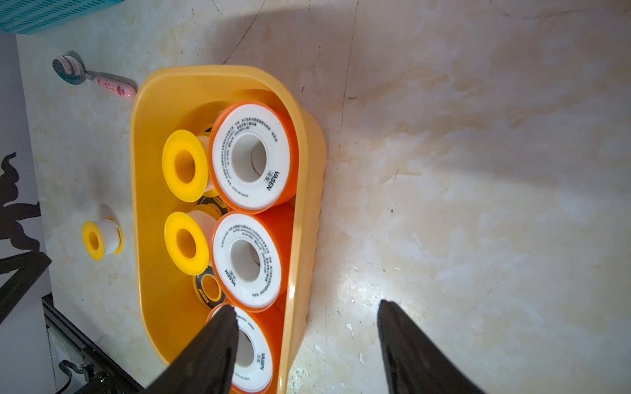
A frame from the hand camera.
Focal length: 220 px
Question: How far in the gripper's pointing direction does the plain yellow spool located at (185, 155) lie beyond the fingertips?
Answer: 5.1 inches

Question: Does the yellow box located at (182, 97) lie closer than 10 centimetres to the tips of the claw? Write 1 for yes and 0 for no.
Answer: 0

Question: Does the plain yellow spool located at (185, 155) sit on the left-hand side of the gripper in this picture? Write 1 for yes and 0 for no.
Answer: 1

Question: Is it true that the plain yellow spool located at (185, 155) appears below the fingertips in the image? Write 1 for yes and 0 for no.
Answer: 0

